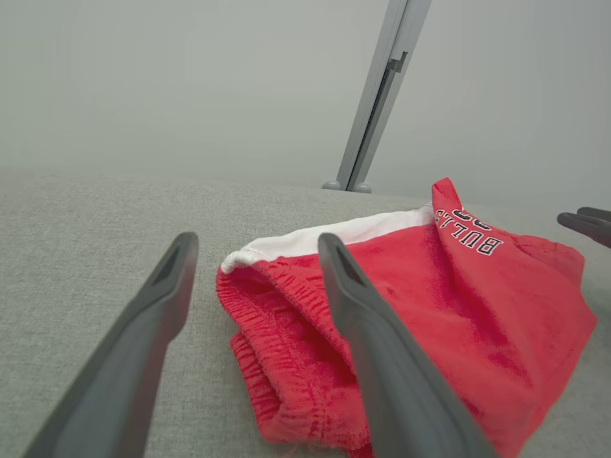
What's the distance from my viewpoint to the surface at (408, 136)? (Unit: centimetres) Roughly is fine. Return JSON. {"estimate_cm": 67}
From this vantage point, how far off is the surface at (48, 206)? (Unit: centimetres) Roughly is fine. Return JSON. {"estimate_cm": 25}
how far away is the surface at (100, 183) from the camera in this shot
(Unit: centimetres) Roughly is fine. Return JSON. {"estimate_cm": 31}
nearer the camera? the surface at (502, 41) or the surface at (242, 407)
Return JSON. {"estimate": "surface at (242, 407)"}
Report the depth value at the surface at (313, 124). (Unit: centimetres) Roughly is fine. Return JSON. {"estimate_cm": 62}
